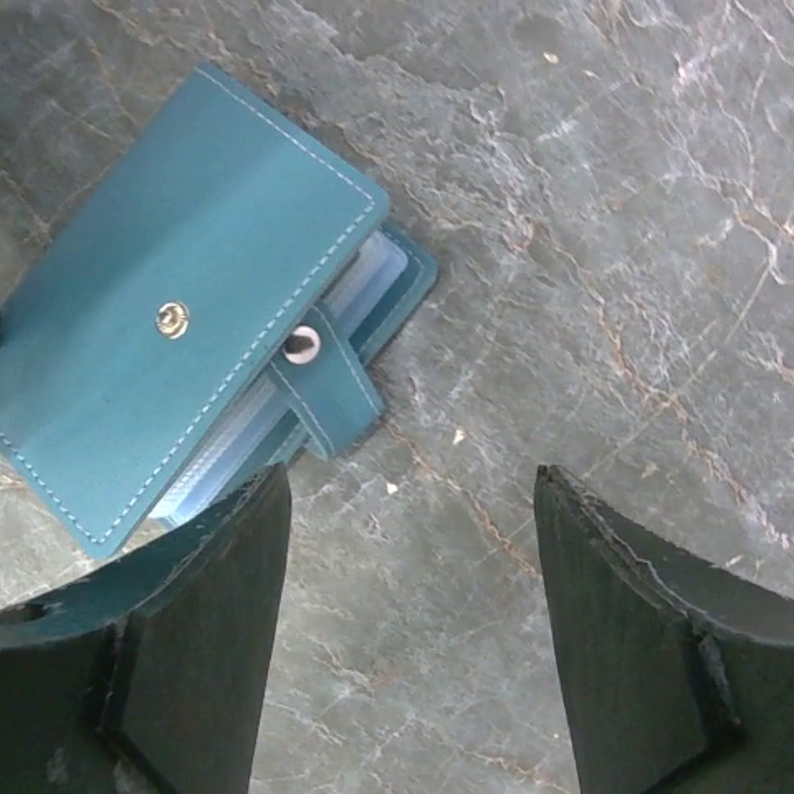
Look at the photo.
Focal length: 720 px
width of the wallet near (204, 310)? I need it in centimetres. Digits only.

10.3

